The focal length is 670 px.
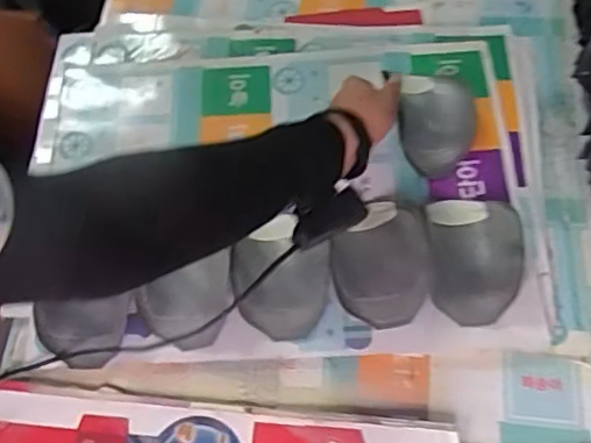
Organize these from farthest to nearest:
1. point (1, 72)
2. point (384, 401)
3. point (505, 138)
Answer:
point (1, 72) → point (505, 138) → point (384, 401)

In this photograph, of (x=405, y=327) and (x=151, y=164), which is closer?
(x=151, y=164)

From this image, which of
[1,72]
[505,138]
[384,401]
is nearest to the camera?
[384,401]

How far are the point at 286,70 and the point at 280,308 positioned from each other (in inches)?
12.56

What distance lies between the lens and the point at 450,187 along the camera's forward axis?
761 millimetres

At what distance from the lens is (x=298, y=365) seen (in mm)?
686

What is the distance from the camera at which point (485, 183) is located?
2.515 ft

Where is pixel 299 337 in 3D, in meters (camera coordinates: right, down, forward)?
(0.004, 0.119, 0.688)

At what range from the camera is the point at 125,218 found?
491 millimetres

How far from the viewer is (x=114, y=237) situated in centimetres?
48.1

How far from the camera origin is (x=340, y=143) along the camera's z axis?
59.2cm

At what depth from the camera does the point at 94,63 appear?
878mm

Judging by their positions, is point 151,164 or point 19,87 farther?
point 19,87

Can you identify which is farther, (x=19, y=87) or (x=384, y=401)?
(x=19, y=87)

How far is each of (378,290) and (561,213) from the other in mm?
230

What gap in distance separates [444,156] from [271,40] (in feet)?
0.90

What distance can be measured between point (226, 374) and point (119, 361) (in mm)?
112

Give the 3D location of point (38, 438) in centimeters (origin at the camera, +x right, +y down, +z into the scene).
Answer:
(-25.5, 21.6, 65.8)

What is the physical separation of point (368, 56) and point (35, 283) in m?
0.54

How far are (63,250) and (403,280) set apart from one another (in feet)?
1.17

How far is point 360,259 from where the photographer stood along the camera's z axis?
27.72 inches

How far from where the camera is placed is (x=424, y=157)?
2.527 feet

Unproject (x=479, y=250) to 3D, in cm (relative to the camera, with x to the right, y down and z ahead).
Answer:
(18.8, 3.0, 69.8)
